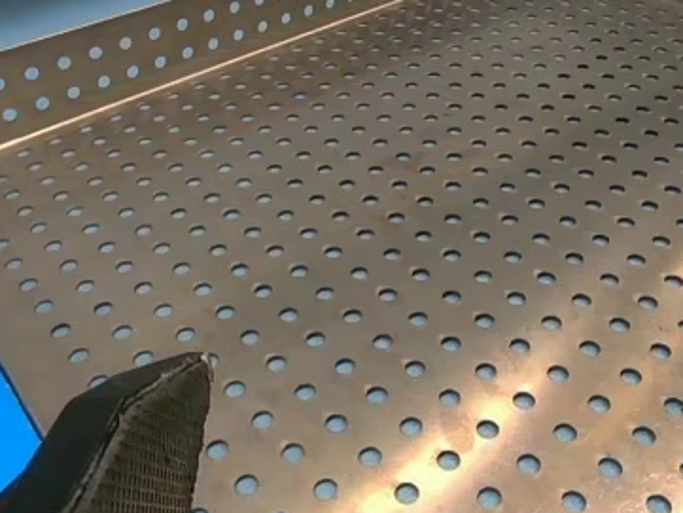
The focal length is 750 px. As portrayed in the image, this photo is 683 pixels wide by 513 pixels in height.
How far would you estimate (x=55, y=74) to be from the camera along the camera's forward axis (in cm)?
34.0

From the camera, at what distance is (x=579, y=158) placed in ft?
0.98

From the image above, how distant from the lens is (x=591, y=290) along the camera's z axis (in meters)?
0.24

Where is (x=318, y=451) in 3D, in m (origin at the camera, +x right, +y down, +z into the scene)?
(-0.006, 0.053, 0.203)

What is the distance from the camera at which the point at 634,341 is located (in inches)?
8.85

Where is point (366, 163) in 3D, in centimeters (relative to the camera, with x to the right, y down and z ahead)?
(1.0, -3.8, 30.5)

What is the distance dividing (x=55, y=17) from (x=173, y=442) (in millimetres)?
391

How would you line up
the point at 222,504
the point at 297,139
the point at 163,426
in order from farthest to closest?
the point at 297,139 → the point at 222,504 → the point at 163,426

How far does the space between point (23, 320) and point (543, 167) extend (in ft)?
0.65

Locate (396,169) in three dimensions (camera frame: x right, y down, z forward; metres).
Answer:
(0.022, -0.035, 0.300)

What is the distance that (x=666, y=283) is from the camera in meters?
0.24

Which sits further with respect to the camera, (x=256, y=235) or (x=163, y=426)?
(x=256, y=235)

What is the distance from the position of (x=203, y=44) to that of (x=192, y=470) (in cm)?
31.0

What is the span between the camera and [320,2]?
0.41 meters

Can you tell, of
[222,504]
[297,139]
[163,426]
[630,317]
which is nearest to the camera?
[163,426]

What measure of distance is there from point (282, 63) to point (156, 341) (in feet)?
0.62

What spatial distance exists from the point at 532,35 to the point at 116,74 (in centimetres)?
21.2

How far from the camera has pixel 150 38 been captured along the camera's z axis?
36.0 centimetres

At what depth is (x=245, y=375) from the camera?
0.737 ft

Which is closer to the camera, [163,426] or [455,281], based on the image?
[163,426]

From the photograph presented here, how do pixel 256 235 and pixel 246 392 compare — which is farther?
pixel 256 235

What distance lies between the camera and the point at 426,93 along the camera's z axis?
347 millimetres

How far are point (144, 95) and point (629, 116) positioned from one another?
0.22 meters
